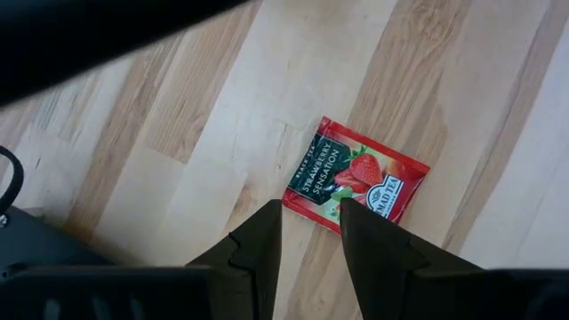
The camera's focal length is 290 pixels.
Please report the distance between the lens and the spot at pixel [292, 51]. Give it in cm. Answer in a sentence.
The photo places the spot at pixel [292, 51] at a depth of 20.1 centimetres.

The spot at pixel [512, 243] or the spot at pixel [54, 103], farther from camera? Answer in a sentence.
Between the spot at pixel [54, 103] and the spot at pixel [512, 243], the one that lies farther from the camera is the spot at pixel [54, 103].

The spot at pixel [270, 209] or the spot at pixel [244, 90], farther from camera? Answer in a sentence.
Comparing the spot at pixel [244, 90] and the spot at pixel [270, 209], the more distant object is the spot at pixel [244, 90].

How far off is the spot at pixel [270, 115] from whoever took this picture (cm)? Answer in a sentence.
The camera's distance to the spot at pixel [270, 115] comes out to 20.0 centimetres.

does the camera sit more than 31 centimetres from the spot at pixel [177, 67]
No

